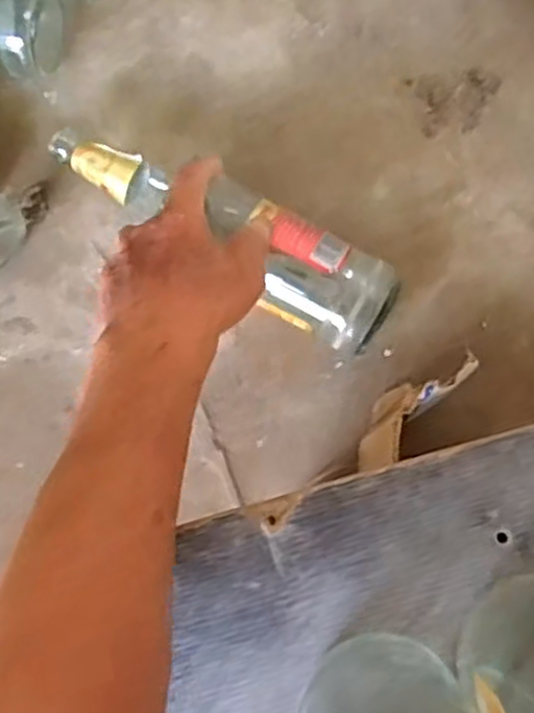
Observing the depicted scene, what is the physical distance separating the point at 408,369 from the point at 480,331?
0.206ft

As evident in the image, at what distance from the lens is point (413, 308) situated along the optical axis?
0.590 m

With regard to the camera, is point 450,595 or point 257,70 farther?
point 257,70

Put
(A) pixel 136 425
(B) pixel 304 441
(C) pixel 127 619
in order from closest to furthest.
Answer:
(C) pixel 127 619 → (A) pixel 136 425 → (B) pixel 304 441

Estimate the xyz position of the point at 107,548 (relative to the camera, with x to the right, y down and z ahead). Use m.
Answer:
(-0.052, 0.063, 0.264)

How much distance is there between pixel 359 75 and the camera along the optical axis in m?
0.603

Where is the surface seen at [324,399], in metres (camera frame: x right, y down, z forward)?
(0.043, 0.031, 0.578)

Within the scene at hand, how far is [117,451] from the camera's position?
30.5 cm

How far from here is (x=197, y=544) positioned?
343 millimetres

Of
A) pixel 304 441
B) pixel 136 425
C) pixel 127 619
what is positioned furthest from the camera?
pixel 304 441

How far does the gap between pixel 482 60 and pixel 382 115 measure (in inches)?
3.80

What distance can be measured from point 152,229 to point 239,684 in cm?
24.3

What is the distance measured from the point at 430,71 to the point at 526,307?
0.665ft

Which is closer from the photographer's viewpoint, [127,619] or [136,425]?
[127,619]

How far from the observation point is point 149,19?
24.07 inches

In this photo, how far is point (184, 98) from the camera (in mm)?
607

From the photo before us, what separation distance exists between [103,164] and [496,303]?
0.308 m

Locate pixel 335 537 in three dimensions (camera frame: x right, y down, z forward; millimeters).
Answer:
(30, 78, 343)

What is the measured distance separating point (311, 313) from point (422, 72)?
0.743ft

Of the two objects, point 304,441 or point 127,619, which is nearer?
point 127,619

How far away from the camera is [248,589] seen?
341mm

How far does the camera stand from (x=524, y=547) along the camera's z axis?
0.342 metres

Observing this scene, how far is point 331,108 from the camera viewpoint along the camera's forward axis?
59.9 centimetres
